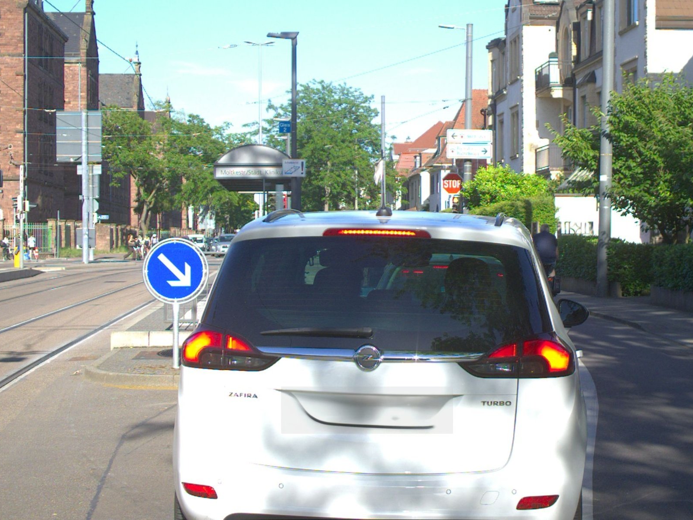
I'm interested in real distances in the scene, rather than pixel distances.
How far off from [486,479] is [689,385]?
10122mm

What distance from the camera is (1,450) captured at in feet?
34.3

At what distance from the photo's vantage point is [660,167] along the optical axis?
111ft

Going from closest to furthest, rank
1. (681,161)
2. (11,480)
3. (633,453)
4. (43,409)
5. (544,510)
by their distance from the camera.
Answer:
1. (544,510)
2. (11,480)
3. (633,453)
4. (43,409)
5. (681,161)

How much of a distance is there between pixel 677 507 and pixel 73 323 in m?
17.6

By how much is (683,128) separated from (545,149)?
36.2 m

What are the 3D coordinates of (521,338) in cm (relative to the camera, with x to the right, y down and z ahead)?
(70, 32, 597)

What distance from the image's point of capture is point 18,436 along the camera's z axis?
36.5ft

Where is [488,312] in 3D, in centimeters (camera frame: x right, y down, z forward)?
(58, 21, 602)

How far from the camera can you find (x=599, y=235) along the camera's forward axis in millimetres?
38615

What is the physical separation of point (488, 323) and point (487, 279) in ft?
0.64

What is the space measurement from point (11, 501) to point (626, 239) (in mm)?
30078

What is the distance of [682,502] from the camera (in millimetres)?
8870

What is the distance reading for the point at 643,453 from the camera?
10963 millimetres

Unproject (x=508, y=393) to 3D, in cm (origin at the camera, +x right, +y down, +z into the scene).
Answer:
(65, 53, 592)

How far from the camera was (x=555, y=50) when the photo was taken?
66.7 metres

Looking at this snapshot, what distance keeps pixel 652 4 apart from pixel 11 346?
3512 cm

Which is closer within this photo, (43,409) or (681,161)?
(43,409)

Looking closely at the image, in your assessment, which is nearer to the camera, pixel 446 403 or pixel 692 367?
pixel 446 403

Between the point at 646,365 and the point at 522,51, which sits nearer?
the point at 646,365

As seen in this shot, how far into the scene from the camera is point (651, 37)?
50.8 m

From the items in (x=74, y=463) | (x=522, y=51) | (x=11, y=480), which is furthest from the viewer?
(x=522, y=51)

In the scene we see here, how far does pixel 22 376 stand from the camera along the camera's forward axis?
15923mm
